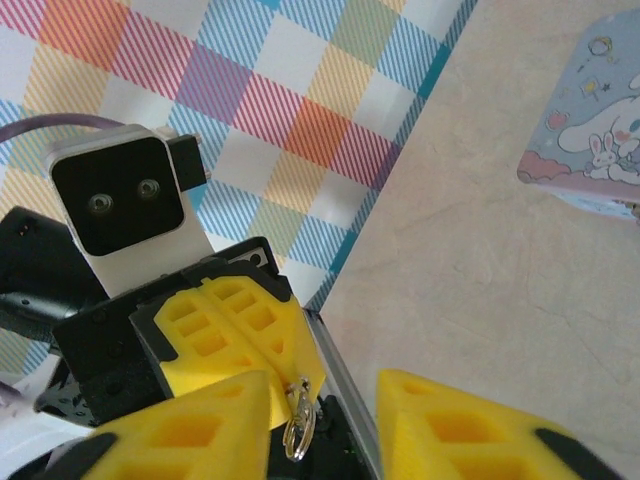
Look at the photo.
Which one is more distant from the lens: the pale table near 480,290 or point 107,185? the pale table near 480,290
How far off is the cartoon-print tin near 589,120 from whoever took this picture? 26.6 centimeters
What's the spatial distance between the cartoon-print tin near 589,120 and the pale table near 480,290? 18.8 centimeters
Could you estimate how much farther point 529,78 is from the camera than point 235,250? 23.1 centimeters
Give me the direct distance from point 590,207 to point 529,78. 20.1 centimeters
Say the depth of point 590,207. 30.0 centimeters
